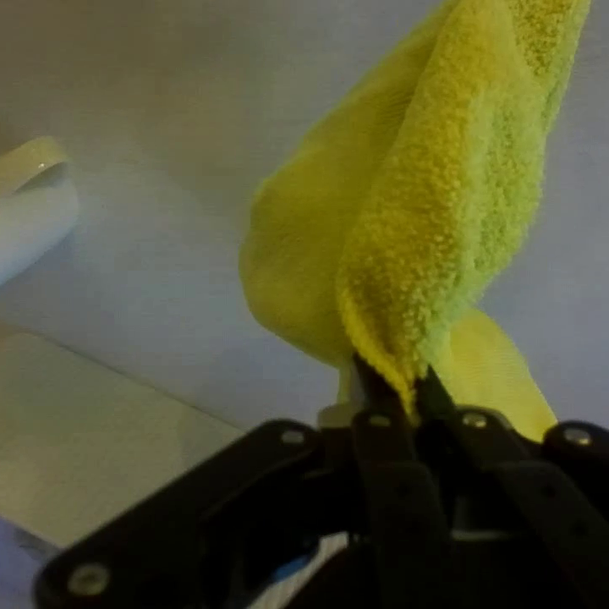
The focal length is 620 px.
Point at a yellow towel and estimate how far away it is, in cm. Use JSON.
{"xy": [395, 210], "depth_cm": 14.4}
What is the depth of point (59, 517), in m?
0.322
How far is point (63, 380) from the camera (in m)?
0.427
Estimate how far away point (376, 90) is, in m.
0.165
